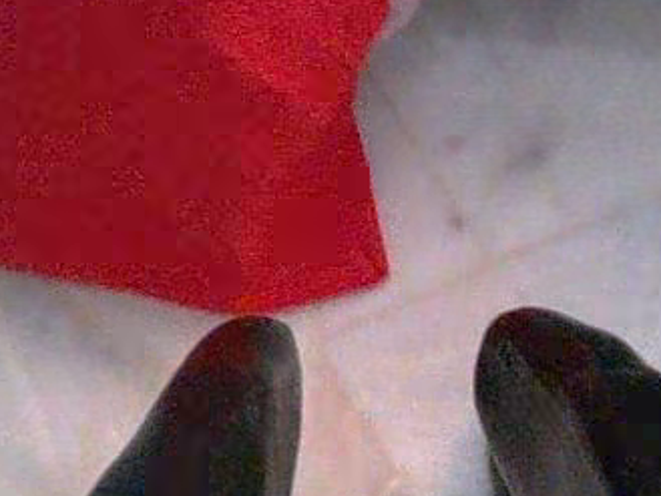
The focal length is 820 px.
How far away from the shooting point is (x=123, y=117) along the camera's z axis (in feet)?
1.259

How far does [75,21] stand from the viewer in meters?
0.332

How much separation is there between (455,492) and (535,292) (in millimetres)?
163

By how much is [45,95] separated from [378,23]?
0.162 metres

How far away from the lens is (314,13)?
1.192 feet

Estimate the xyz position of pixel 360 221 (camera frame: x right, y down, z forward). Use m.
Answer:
(0.022, -0.019, 0.593)

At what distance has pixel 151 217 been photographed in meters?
0.469

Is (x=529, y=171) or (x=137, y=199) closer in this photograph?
(x=137, y=199)

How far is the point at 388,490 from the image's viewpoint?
0.605m

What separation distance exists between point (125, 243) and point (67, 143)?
112mm

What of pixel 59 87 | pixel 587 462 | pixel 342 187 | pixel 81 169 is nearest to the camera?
pixel 587 462

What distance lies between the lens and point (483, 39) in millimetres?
619

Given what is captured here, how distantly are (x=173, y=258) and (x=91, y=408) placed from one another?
0.623 ft

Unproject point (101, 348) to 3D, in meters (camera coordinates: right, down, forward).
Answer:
(-0.181, 0.079, 0.638)

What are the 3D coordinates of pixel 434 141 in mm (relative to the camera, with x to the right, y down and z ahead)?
(79, -81, 618)

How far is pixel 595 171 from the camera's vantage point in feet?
1.990

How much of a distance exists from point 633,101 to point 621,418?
1.928 ft

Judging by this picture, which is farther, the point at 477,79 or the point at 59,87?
the point at 477,79

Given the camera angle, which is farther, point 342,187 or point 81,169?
point 342,187

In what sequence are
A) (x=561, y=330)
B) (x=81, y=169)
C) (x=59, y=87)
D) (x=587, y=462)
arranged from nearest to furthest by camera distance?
1. (x=587, y=462)
2. (x=561, y=330)
3. (x=59, y=87)
4. (x=81, y=169)

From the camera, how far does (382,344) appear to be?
0.613 metres

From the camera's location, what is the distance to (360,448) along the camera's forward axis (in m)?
0.609

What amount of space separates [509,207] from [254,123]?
28.2 cm
